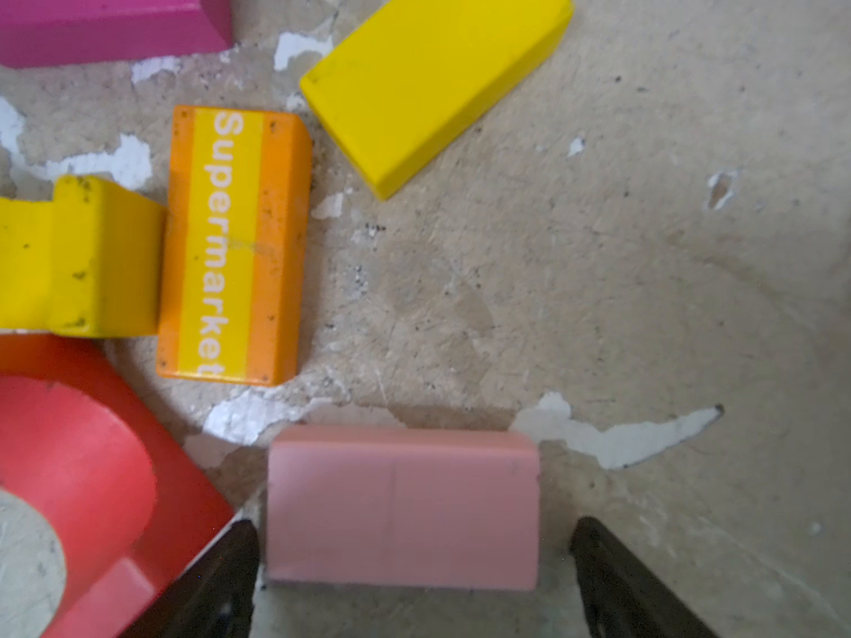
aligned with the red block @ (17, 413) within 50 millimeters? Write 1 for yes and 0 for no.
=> 0
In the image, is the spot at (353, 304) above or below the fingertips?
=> The spot at (353, 304) appears above the fingertips in the image.
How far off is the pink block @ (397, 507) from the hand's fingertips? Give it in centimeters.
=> Around 1.6 centimeters to the pink block @ (397, 507).
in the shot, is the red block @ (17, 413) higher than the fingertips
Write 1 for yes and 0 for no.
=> 1.
